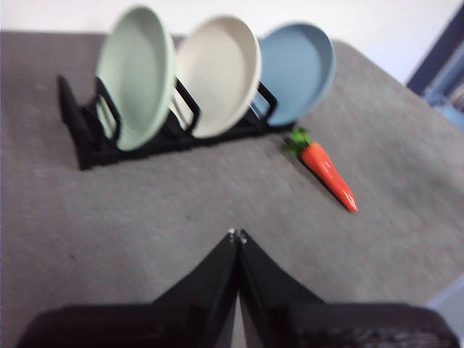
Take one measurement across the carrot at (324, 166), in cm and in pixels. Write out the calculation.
True span: about 14.9 cm
Edges: (292, 136), (354, 195)
Span in the image = sqrt((354 - 292)^2 + (195 - 136)^2) = 86 px
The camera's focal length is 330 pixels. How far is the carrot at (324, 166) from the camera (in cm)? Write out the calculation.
Distance from the camera = focal length * true span / span in the image = 330 * 14.9 / 86 = 57.2 cm
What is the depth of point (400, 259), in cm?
50.8
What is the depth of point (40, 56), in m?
0.608
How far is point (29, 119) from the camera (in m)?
0.494
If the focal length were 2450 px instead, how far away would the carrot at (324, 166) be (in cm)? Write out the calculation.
Distance from the camera = focal length * true span / span in the image = 2450 * 14.9 / 86 = 424.5 cm
